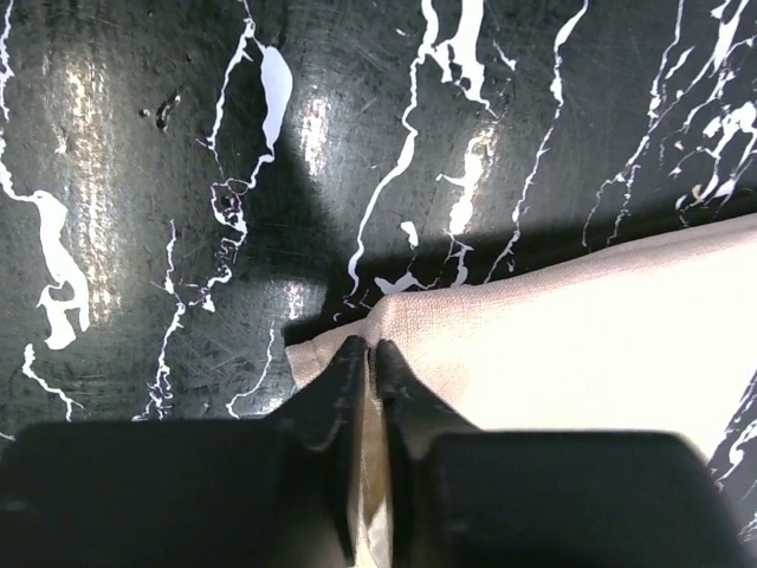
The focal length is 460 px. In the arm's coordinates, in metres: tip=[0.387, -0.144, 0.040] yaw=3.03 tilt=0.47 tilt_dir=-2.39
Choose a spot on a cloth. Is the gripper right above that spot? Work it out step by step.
Cloth: pixel (629, 336)
Spot straight below the gripper: (351, 305)
Error right in the picture: about 0.130 m
Error up in the picture: about -0.032 m
Picture right, in the arm's axes = (cos(yaw), sin(yaw)) = (cos(3.03), sin(3.03)) = (-0.994, 0.111)
Picture up, in the arm's axes = (-sin(yaw), cos(yaw)) = (-0.111, -0.994)
Move = error right * picture right + error up * picture up = 0.130 * (-0.994, 0.111) + (-0.032) * (-0.111, -0.994) = (-0.126, 0.046) m
New position = tip + move = (0.387, -0.144) + (-0.126, 0.046) = (0.261, -0.098) m
Distance to move = sqrt((-0.126)^2 + 0.046^2) = 0.134 m
Lined up (within 0.02 m)? 0.134 >= 0.02, so no
